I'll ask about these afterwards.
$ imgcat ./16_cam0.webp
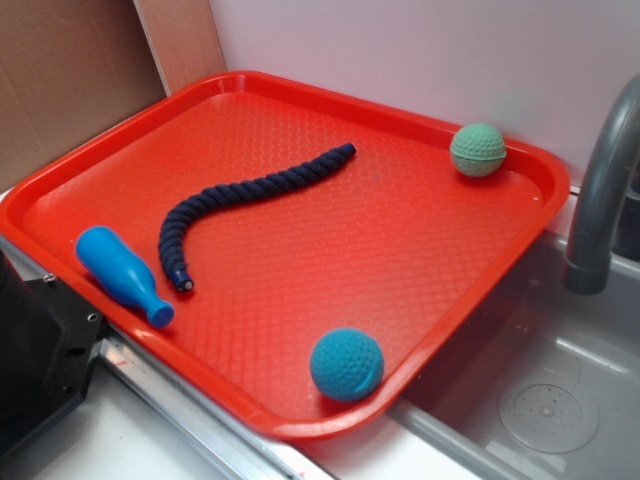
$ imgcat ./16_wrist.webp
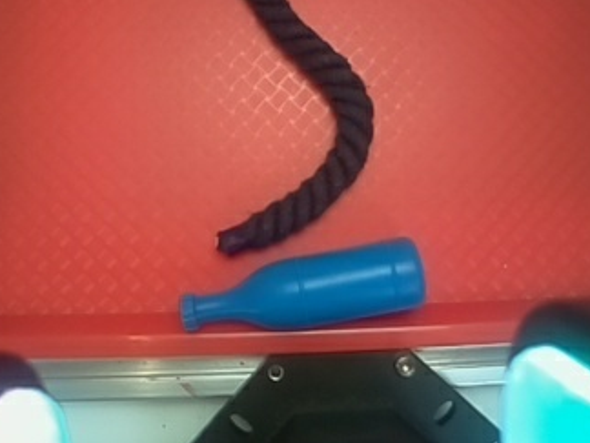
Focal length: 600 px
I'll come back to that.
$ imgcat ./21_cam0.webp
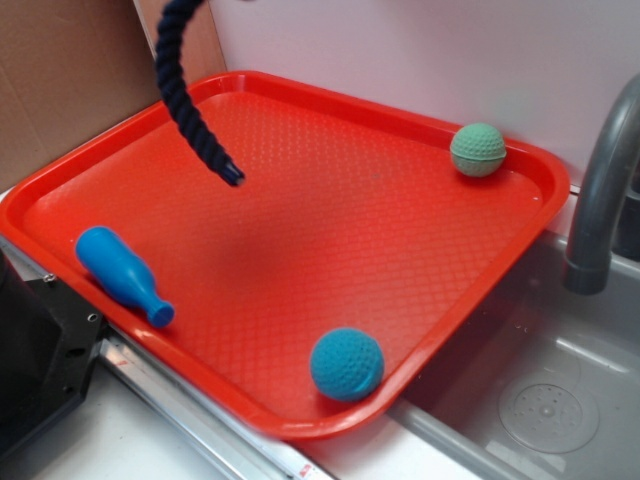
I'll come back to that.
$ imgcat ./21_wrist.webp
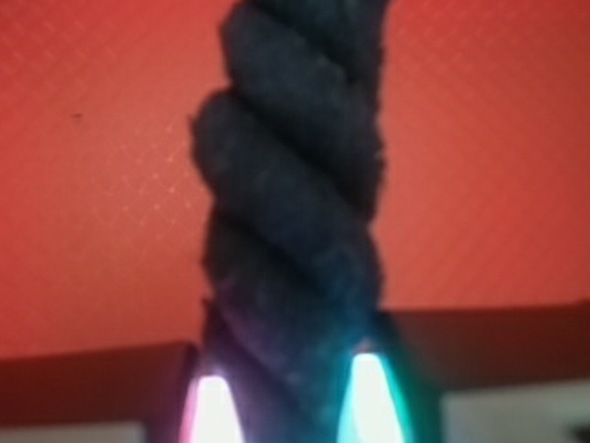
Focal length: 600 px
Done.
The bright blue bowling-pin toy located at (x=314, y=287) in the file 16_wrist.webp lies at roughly 27.1 cm from the camera.
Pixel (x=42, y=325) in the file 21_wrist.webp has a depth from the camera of 21.9 cm.
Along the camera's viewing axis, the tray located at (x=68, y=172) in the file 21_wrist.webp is 22.0 cm out.
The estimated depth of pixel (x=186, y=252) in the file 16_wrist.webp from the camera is 29.1 cm.
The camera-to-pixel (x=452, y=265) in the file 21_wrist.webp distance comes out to 24.5 cm.
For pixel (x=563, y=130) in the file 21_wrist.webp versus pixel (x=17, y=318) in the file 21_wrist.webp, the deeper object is pixel (x=563, y=130) in the file 21_wrist.webp.
